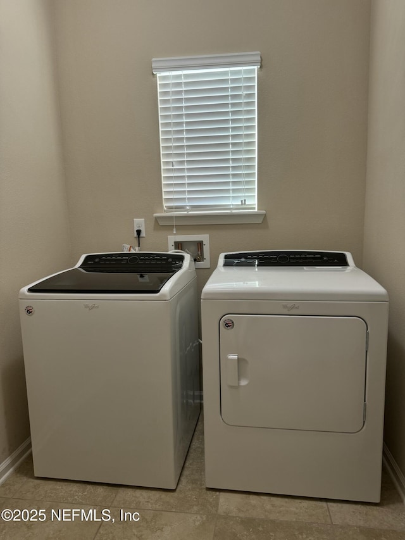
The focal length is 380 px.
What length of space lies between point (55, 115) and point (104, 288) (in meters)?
1.22

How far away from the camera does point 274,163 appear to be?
2.13 meters

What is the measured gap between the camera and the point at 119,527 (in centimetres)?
146

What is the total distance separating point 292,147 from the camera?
210cm

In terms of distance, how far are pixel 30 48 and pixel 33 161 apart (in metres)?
0.57

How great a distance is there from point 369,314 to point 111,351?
1.01 meters

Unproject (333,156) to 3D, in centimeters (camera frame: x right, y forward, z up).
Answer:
(71, 208, 61)

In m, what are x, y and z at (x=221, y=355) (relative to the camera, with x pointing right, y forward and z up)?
(0.08, 1.51, -0.34)

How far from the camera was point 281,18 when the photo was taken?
2.01m

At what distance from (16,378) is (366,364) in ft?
5.16

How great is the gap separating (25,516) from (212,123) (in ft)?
6.75

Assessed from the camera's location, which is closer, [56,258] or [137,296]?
[137,296]

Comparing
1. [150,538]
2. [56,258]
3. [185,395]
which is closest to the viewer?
[150,538]

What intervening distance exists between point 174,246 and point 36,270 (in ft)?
2.48

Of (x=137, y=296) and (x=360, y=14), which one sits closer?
(x=137, y=296)

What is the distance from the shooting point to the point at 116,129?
2.20 metres

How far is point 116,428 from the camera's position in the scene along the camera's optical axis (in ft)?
5.32

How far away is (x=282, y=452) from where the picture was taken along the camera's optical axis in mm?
1540

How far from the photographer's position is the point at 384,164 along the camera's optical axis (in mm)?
1783

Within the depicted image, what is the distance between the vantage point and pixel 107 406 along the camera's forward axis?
161 centimetres

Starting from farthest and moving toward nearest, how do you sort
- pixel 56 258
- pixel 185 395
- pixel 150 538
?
pixel 56 258, pixel 185 395, pixel 150 538

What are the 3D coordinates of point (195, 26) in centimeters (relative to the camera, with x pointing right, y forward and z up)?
(-4, 207, 131)

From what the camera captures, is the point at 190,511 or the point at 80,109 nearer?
the point at 190,511
